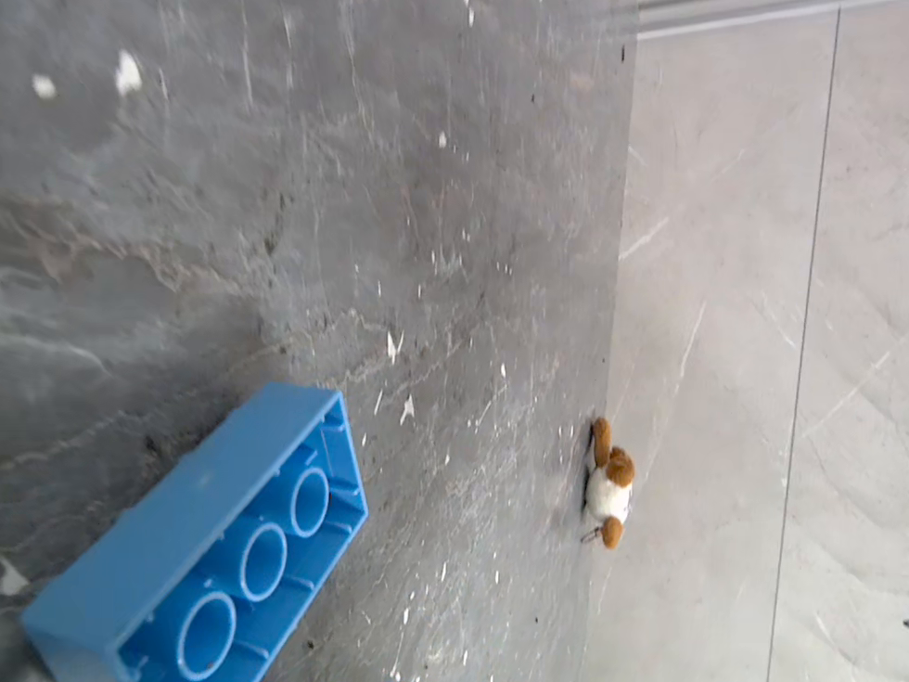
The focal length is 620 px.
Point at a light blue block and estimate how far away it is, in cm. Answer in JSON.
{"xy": [169, 615], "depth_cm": 9.4}
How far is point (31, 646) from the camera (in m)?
0.10
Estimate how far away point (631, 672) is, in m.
0.71
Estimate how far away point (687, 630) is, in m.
0.69
